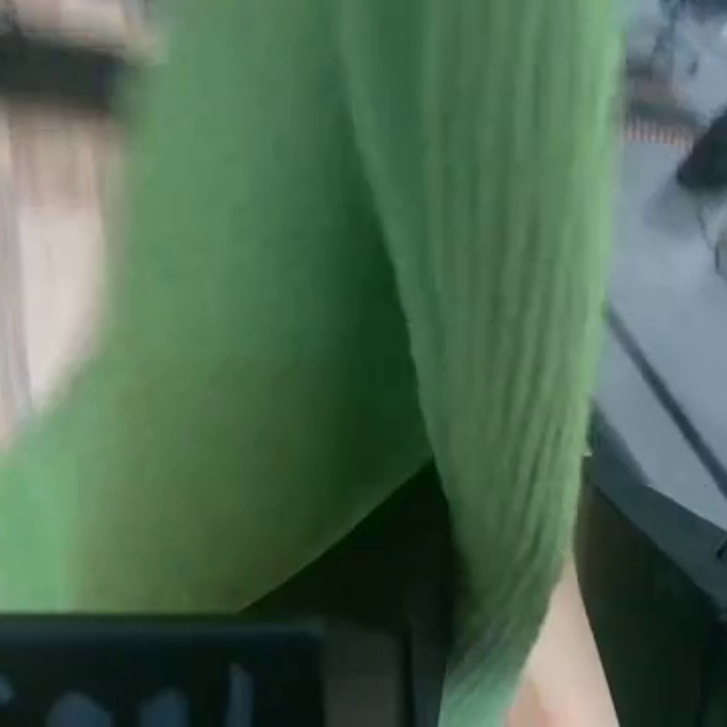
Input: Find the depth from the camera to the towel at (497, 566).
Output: Somewhere near 8.4 centimeters.
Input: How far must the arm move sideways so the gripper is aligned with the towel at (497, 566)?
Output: Estimate: 0.5 centimeters to the left.
